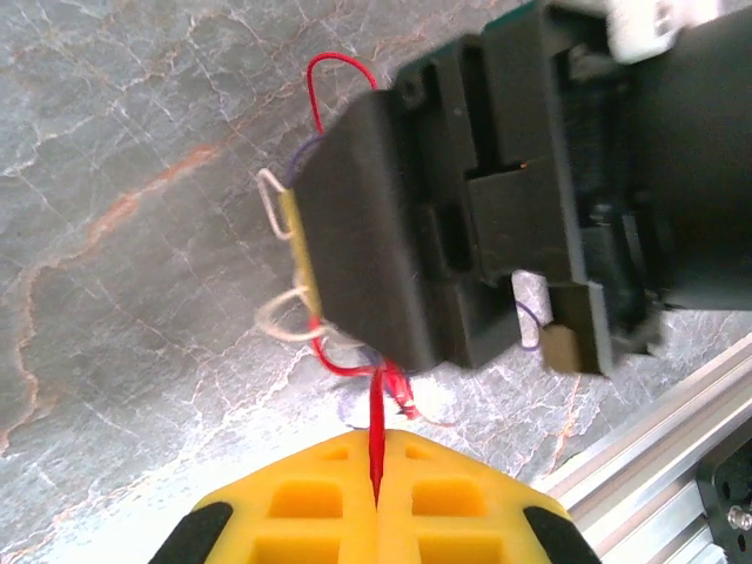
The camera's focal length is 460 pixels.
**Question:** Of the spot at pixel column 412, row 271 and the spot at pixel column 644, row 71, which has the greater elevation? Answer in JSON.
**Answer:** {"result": "spot at pixel column 644, row 71"}

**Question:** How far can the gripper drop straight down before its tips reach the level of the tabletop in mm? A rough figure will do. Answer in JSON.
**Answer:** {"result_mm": 92}

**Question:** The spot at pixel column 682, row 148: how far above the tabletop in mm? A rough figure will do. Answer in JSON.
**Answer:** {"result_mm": 131}

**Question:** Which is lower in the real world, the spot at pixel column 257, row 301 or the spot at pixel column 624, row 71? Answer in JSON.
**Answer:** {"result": "spot at pixel column 257, row 301"}

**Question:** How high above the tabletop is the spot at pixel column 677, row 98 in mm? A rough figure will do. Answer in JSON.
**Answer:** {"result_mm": 130}

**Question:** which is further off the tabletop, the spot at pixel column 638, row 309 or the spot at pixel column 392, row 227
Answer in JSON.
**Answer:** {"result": "spot at pixel column 638, row 309"}

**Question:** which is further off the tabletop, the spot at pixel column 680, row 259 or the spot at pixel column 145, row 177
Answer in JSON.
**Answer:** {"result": "spot at pixel column 680, row 259"}

